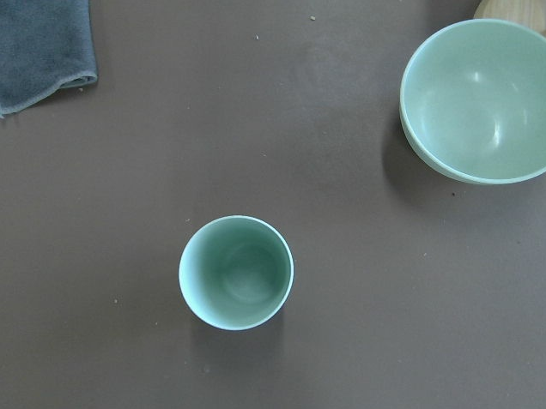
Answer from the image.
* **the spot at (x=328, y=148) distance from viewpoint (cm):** 36.2
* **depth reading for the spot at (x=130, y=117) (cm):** 38.3
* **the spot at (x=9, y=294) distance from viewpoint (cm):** 36.2
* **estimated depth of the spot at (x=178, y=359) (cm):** 34.0
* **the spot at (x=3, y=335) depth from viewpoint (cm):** 35.5
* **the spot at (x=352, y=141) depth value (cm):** 36.2
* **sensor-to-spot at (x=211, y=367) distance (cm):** 33.7
